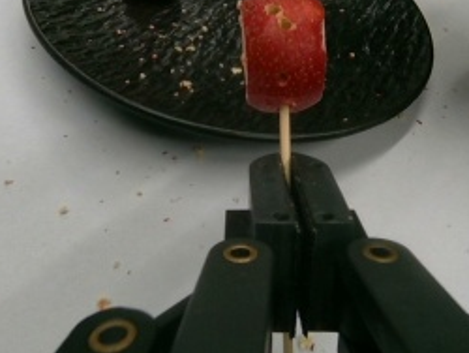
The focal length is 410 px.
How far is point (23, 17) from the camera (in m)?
0.204
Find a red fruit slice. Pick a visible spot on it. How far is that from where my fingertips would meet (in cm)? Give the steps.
Where the fingertips would meet: at (277, 192), depth ≈ 11.4 cm
Red fruit slice: at (284, 55), depth ≈ 9.1 cm
Forward = object depth - fingertip depth = 9.1 - 11.4 = -2.3 cm
Right of the fingertips ≈ 0.0 cm
Down from the fingertips ≈ -3.2 cm
Total distance = √(forward² + right² + down²) = √((-2.3)² + 0.0² + (-3.2)²) = 3.9 cm
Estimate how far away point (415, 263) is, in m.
0.067
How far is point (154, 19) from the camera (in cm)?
20.5
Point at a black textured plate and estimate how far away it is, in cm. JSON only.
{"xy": [152, 49], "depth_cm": 18.8}
